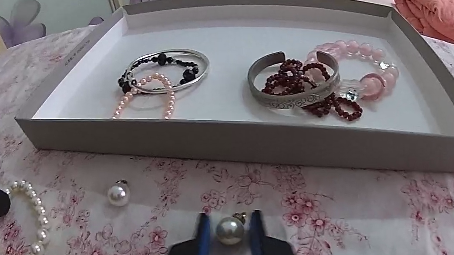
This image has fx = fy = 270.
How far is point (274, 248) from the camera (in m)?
0.09
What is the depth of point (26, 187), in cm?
15.4
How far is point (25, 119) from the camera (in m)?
0.15
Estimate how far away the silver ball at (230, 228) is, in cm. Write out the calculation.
True size ≈ 1.3 cm
Endpoints: (230, 216), (230, 245)
Apparent size = 245 - 216 = 29 px
Depth = focal length * true size / apparent size = 270 * 1.3 / 29 = 12.1 cm
